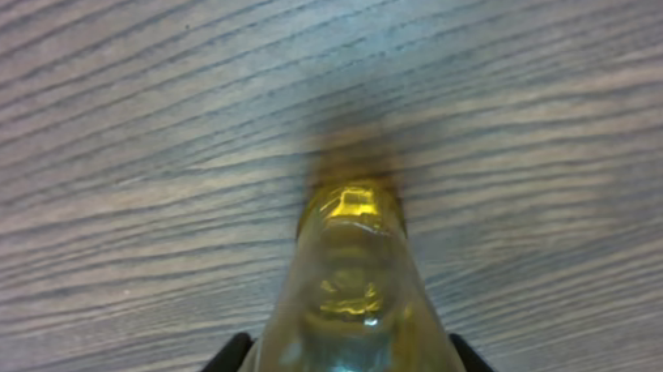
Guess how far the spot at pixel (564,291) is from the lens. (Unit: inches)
About 7.1 inches
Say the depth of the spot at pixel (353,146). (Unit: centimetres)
About 17.7 centimetres
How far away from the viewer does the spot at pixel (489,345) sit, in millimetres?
About 189 millimetres
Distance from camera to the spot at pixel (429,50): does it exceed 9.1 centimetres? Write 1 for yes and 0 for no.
1
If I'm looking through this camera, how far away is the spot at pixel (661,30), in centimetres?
About 15.9 centimetres
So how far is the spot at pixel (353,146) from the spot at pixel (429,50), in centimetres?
About 4.9 centimetres
